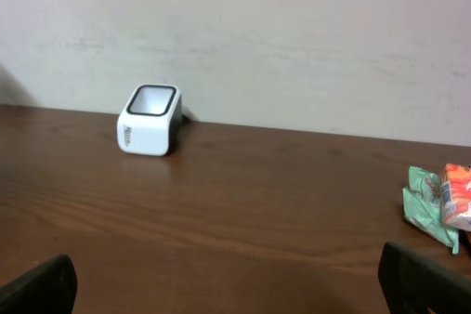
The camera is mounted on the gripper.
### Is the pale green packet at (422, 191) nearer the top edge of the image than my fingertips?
Yes

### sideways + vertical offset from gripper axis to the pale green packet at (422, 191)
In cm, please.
25.4 cm to the right, 11.6 cm down

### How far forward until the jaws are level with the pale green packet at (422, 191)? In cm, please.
Around 26.1 cm

